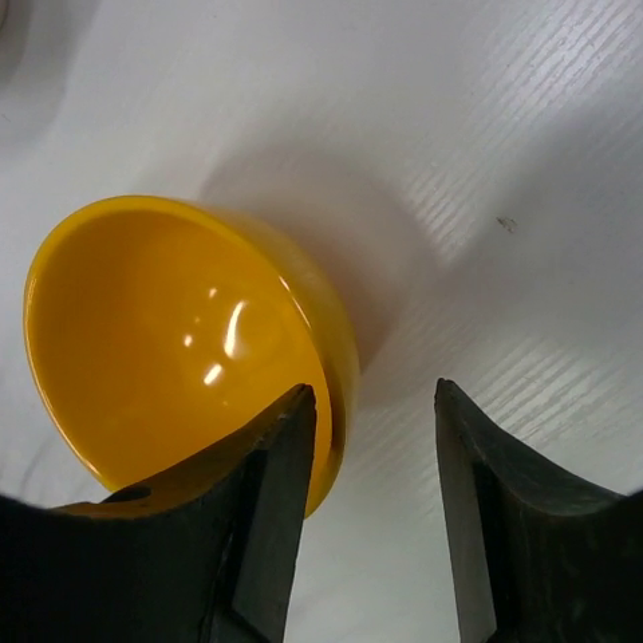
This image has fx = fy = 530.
Query: What is the depth value of the orange-yellow bowl seen at <172, 320>? Answer in a sentence.
Result: The depth is 192 mm.
Query: The orange-yellow bowl seen at <172, 320>, relative to the gripper: left side or right side? Tell me briefly.
Result: Easy: left.
